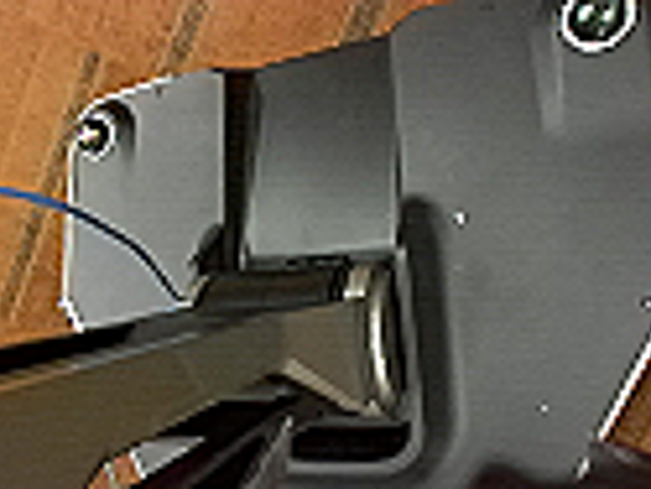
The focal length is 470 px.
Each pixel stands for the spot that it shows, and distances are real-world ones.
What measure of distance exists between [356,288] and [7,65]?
104.9cm

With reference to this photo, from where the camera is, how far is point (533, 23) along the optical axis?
0.392 metres

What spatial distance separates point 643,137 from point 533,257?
0.412 feet

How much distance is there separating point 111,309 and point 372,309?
353mm

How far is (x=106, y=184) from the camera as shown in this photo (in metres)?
0.576

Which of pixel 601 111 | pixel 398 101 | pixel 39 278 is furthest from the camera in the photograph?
pixel 39 278

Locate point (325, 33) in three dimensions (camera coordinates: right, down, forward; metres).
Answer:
(0.001, -0.340, 0.758)

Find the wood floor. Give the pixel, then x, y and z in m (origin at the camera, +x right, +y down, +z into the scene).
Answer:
(7, 117), at (-0.661, -0.268, 1.040)

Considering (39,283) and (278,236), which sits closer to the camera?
(278,236)

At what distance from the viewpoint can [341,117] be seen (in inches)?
19.38

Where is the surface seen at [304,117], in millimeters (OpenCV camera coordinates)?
(-22, -138, 513)

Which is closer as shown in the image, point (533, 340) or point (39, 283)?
point (533, 340)

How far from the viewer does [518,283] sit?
376 mm

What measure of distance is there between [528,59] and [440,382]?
287 mm

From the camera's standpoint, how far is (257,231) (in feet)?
1.698

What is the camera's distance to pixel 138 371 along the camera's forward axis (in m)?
0.175

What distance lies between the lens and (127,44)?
2.987 ft

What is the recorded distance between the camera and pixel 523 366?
1.209 feet
